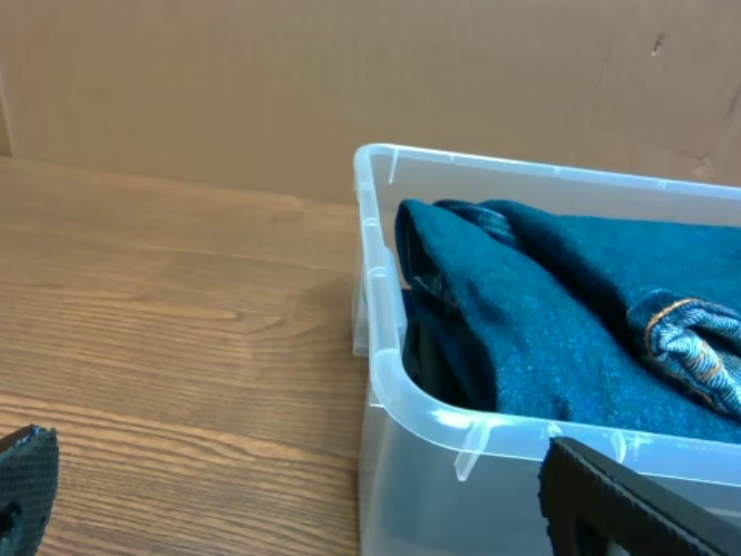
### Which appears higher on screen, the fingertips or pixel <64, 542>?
the fingertips

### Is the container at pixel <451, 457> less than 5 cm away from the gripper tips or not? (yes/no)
no

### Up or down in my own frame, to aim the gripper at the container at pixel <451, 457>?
down

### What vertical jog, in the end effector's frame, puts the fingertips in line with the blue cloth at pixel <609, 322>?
3.0 cm down

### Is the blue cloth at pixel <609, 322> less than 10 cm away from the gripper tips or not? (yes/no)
no

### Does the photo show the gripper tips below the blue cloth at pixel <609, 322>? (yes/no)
yes

